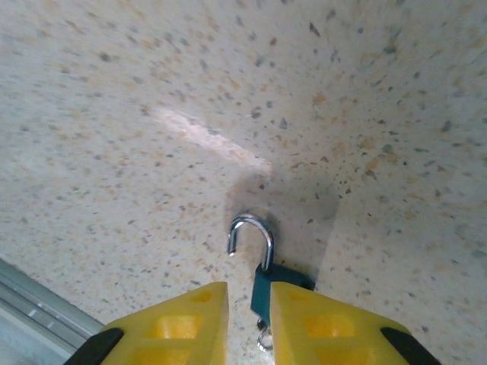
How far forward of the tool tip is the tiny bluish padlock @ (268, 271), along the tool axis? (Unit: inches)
1.0 inches

